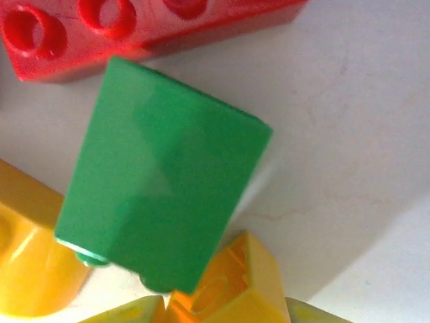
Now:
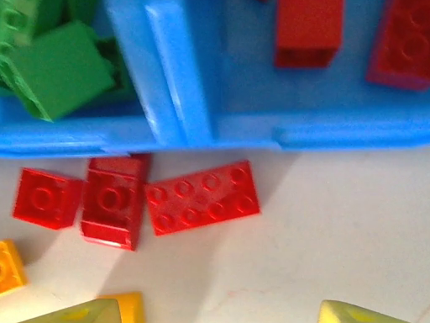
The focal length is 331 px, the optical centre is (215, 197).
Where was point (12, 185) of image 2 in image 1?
out of view
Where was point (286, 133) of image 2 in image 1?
out of view
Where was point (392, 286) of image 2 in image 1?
out of view
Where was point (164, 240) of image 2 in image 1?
[52, 98]
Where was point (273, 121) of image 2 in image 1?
out of view
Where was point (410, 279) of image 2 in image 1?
out of view
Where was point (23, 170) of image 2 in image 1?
out of view
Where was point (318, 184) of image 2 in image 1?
out of view
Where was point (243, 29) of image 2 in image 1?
out of view
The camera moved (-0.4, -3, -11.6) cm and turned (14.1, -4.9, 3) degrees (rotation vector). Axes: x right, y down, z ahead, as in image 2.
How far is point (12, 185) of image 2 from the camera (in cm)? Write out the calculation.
Same point in image 1: out of view, so can't triangulate
Depth by eye ≈ 22.4 cm
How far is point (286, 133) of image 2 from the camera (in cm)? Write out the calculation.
Same point in image 1: out of view, so can't triangulate
Depth by eye ≈ 14.6 cm
